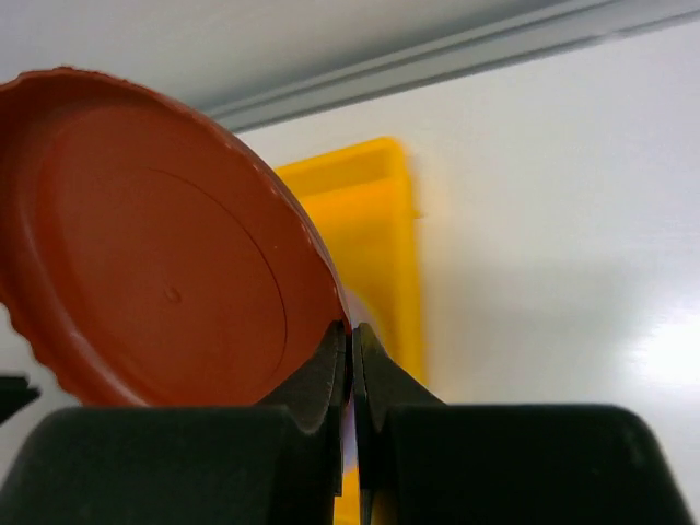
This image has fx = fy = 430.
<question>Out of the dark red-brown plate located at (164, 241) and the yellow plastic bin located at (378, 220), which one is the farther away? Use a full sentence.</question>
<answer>Between the dark red-brown plate located at (164, 241) and the yellow plastic bin located at (378, 220), the greater distance from the camera belongs to the yellow plastic bin.</answer>
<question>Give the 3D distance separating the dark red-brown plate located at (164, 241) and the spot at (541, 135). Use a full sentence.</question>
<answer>The distance of the dark red-brown plate located at (164, 241) from the spot at (541, 135) is about 333 millimetres.</answer>
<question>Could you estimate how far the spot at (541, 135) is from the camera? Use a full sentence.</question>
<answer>From where the picture was taken, the spot at (541, 135) is about 374 millimetres away.</answer>
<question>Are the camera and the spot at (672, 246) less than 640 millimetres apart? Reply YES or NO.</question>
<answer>YES</answer>
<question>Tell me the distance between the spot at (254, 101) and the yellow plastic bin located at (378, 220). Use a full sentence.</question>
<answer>The straight-line distance between the spot at (254, 101) and the yellow plastic bin located at (378, 220) is 276 millimetres.</answer>
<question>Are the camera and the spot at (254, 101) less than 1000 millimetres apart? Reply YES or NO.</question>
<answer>YES</answer>
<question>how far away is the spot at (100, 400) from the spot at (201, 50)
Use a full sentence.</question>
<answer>Measured in 3D, the distance from the spot at (201, 50) to the spot at (100, 400) is 446 millimetres.</answer>
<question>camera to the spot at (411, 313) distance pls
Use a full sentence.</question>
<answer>The image puts the spot at (411, 313) at a depth of 356 millimetres.</answer>
